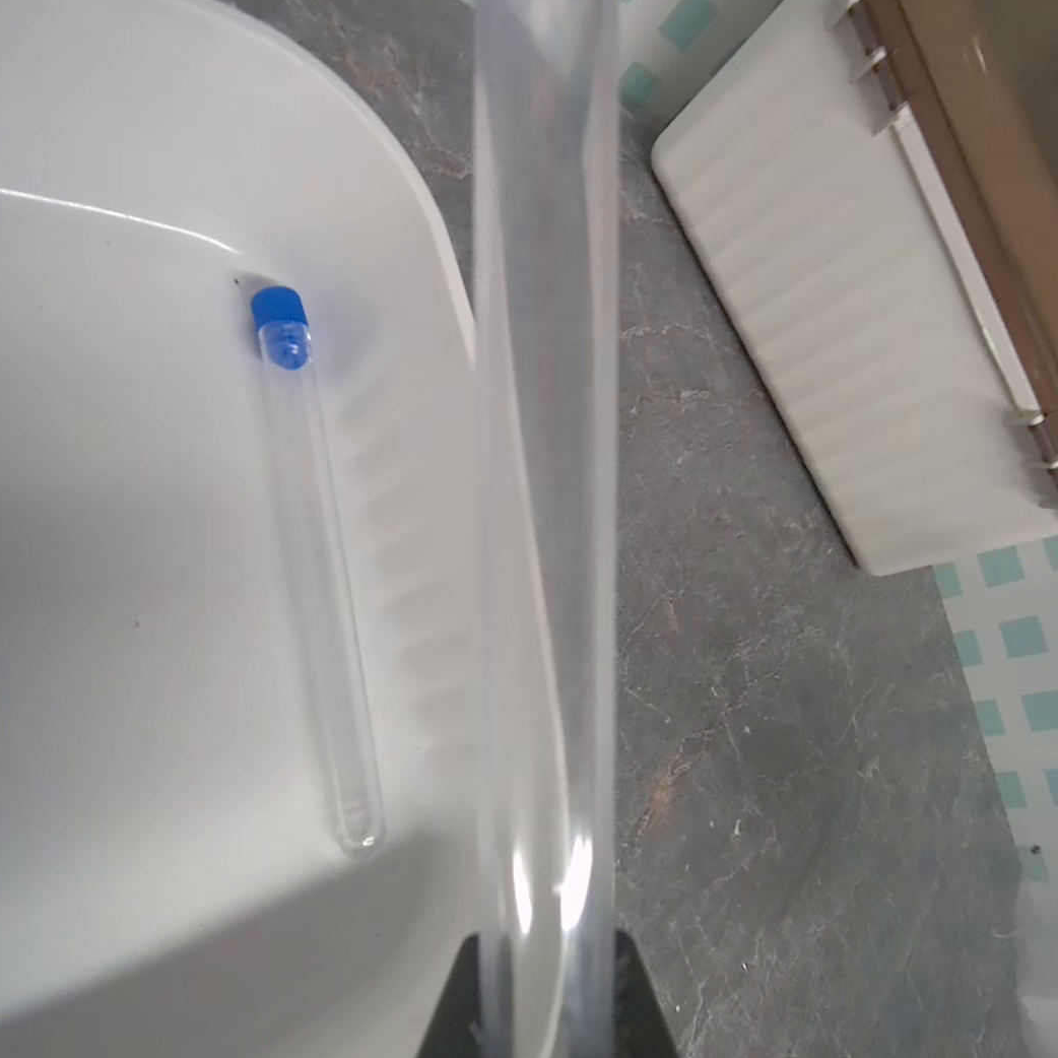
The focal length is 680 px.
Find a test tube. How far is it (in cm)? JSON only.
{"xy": [289, 396], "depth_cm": 21.5}
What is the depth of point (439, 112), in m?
0.308
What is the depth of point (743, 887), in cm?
30.9
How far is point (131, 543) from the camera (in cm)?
17.5
